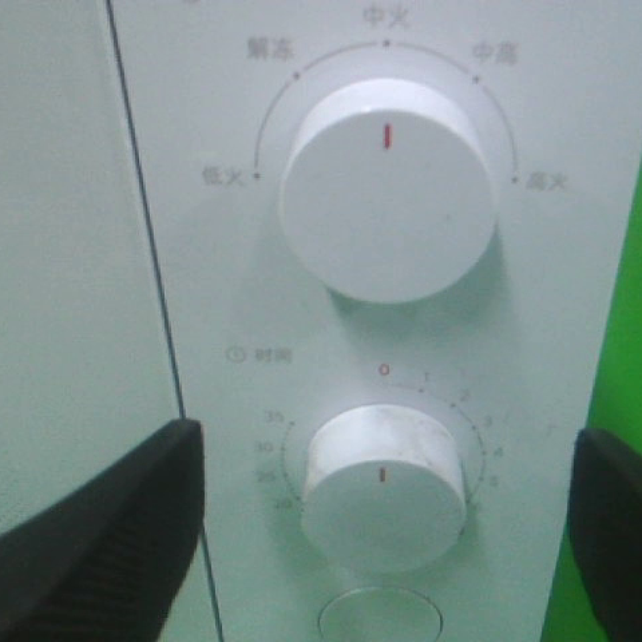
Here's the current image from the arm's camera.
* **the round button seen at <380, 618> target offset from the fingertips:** left by 3 millimetres, down by 81 millimetres and forward by 44 millimetres
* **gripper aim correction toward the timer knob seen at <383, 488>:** left by 2 millimetres and down by 16 millimetres
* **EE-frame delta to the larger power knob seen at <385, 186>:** left by 1 millimetre, up by 50 millimetres and forward by 6 millimetres
